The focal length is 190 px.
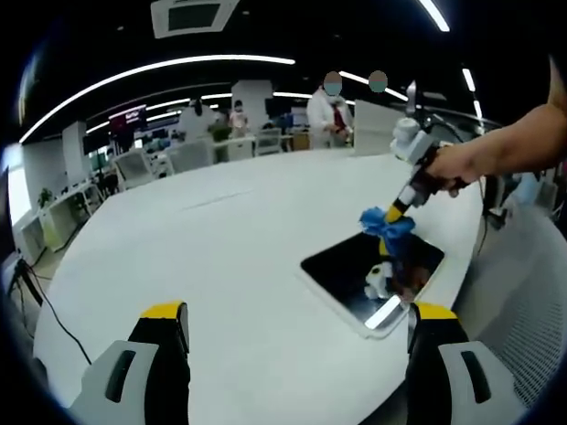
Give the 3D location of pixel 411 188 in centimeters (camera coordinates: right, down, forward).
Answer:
(21.0, -4.1, 26.9)

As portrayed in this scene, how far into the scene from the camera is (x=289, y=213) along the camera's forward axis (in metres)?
0.46

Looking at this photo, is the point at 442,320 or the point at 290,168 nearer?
the point at 442,320

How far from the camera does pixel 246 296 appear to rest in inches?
9.37

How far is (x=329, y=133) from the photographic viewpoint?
5.193 feet

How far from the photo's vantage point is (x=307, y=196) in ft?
1.82

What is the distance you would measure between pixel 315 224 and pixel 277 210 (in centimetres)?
11.3

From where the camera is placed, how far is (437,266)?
0.24m

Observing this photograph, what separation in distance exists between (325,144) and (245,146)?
5.501ft

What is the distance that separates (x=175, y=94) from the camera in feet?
13.91

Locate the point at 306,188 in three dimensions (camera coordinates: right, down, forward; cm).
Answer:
(7.4, -7.6, 61.3)

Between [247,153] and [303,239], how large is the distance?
9.448 feet

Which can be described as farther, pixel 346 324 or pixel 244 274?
pixel 244 274

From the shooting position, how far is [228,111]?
16.556 ft

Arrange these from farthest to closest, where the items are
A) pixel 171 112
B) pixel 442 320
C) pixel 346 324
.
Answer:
pixel 171 112
pixel 346 324
pixel 442 320

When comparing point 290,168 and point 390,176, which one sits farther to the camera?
point 290,168

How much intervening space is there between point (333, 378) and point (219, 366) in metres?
0.12

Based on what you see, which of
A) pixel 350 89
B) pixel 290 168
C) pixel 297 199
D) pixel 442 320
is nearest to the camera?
pixel 442 320

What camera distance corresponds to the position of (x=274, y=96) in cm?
518.9

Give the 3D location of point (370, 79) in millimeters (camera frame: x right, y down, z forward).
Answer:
(2414, -3808, 4139)

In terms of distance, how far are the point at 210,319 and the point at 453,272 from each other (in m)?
0.38

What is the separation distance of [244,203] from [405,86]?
253.71 inches

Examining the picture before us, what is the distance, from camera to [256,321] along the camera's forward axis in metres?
0.20
